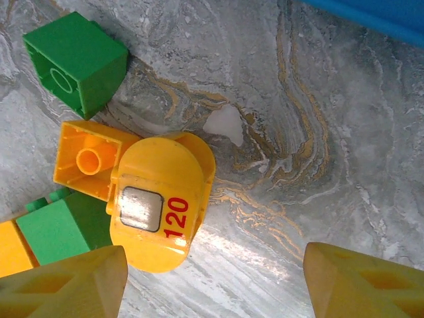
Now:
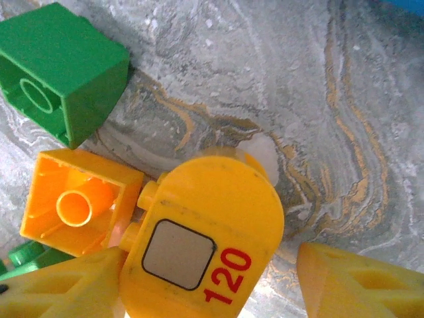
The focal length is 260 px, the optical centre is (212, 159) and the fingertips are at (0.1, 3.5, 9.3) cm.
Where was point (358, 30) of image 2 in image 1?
[302, 21]
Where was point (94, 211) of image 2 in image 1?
[102, 163]
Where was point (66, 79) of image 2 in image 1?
[81, 68]
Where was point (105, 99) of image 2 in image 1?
[111, 81]
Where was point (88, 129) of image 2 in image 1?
[99, 104]
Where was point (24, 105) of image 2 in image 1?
[53, 86]
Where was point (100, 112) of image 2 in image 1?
[108, 91]
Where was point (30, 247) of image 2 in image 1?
[61, 189]
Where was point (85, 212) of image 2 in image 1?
[96, 164]
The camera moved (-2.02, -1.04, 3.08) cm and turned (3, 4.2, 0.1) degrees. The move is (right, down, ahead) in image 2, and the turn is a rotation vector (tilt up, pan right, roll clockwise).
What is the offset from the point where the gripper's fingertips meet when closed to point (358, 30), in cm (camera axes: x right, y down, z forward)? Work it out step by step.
Same point in image 1: (302, 21)
Lens distortion: small
Without the rotation = (302, 21) rotated by (-3, -4.2, -0.1) degrees = (279, 41)
Shift in x = 279 − 358 = -79 px
Pixels from centre = 279 − 212 = 67 px
Depth = (focal length × move right − pixels from centre × move ahead) ÷ shift = (260 × (-2.02) − 67 × 3.08) ÷ (-79) = (-525.2 − 206.36) ÷ (-79) = -731.56 ÷ (-79) = 9.3 cm
Right of the camera ≈ 5.3 cm
Down from the camera ≈ -4.7 cm
Offset = (right, down, depth) − fingertips = (5.3, -4.7, 9.3) − (0.1, 3.5, 9.3) = (5.2, -8.2, 0.0) cm
Between the fingers? no
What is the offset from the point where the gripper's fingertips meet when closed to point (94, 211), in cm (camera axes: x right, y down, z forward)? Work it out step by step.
Same point in image 1: (102, 163)
Lens distortion: small
Without the rotation = (102, 163) rotated by (-3, -4.2, -0.1) degrees = (79, 177)
Shift in y = 177 − 211 = -34 px
Pixels from centre = 177 − 159 = 18 px
Depth = (focal length × move down − pixels from centre × move ahead) ÷ shift = (260 × (-1.04) − 18 × 3.08) ÷ (-34) = (-270.4 − 55.44) ÷ (-34) = -325.84 ÷ (-34) = 9.6 cm
Right of the camera = (x − centre x) × depth ÷ focal length = (94 − 212) × 9.6 ÷ 260 = -4.4 cm
Down from the camera = (y − centre y) × depth ÷ focal length = (211 − 159) × 9.6 ÷ 260 = 1.9 cm
Offset = (right, down, depth) − fingertips = (-4.4, 1.9, 9.6) − (0.1, 3.5, 9.3) = (-4.5, -1.6, 0.3) cm
Between the fingers? maybe
